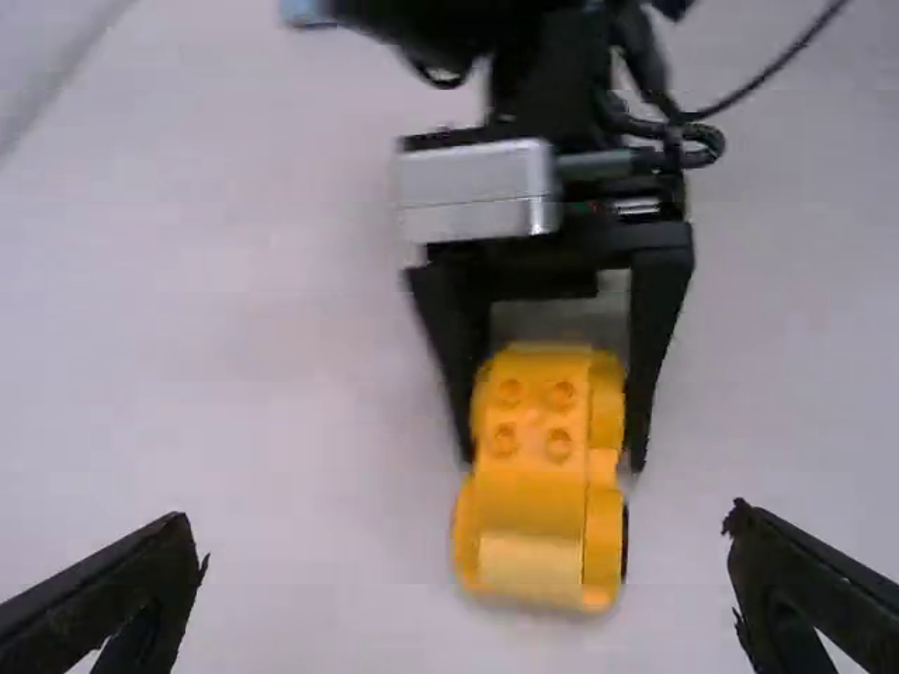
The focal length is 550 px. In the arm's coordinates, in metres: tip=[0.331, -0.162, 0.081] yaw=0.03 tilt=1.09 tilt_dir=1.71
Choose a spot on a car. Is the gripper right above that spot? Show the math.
Car: pixel (534, 492)
Going straight down, the gripper lands at: (533, 638)
Offset right in the image ≈ 0.007 m
Offset up in the image ≈ 0.037 m
Image right, in the arm's axes = (cos(yaw), sin(yaw)) = (cos(0.03), sin(0.03)) = (1.000, 0.030)
Image up, in the arm's axes = (-sin(yaw), cos(yaw)) = (-0.030, 1.000)
Move = offset right × image right + offset up × image up = 0.007 × (1.000, 0.030) + 0.037 × (-0.030, 1.000) = (0.006, 0.037) m
New position = tip + move = (0.331, -0.162) + (0.006, 0.037) = (0.337, -0.125) m
Distance to move = √(0.006² + 0.037²) = 0.037 m
Lined up (within 0.02 m)? 0.037 ≥ 0.02, so no
